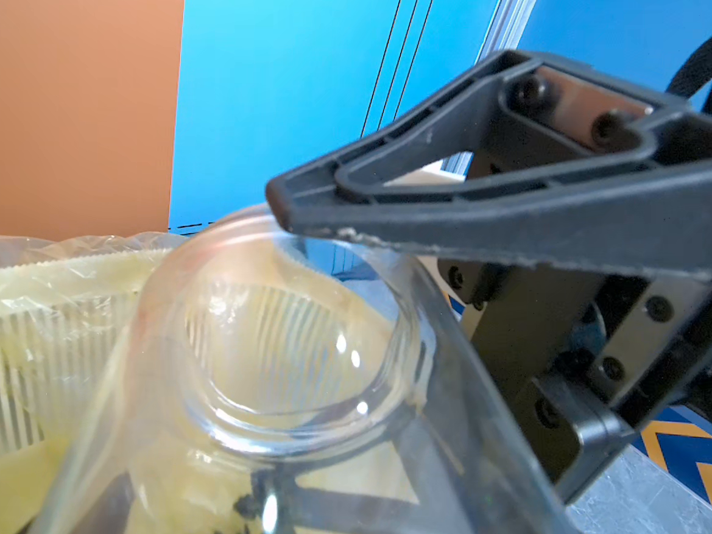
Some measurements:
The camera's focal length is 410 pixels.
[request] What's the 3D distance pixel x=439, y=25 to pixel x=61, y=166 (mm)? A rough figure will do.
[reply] 575
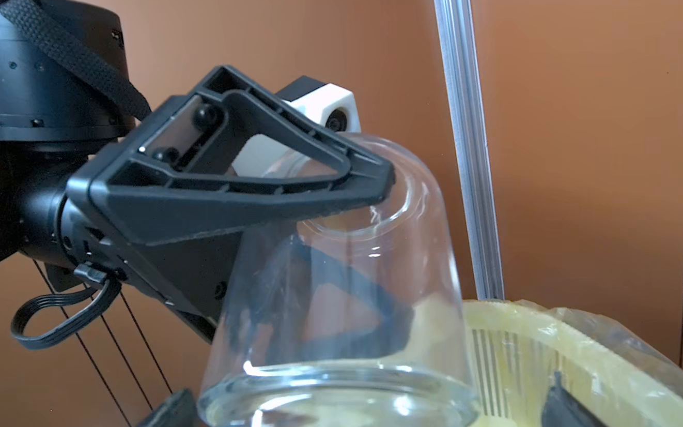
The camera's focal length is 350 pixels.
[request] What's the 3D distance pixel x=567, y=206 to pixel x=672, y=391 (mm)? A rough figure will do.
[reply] 394
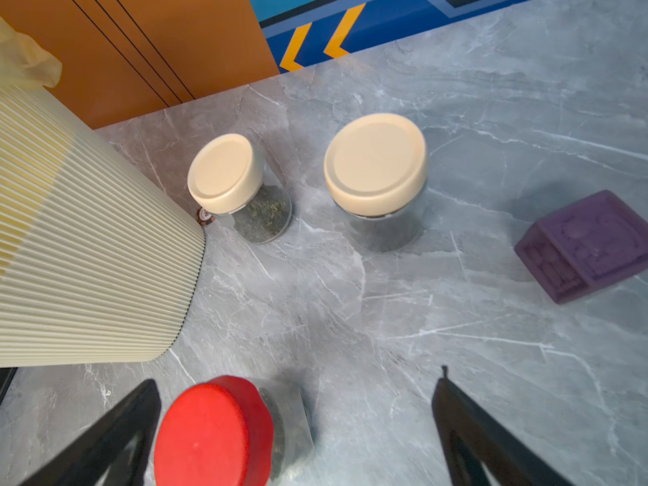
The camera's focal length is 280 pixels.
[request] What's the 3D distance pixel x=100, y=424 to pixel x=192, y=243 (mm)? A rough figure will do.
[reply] 324
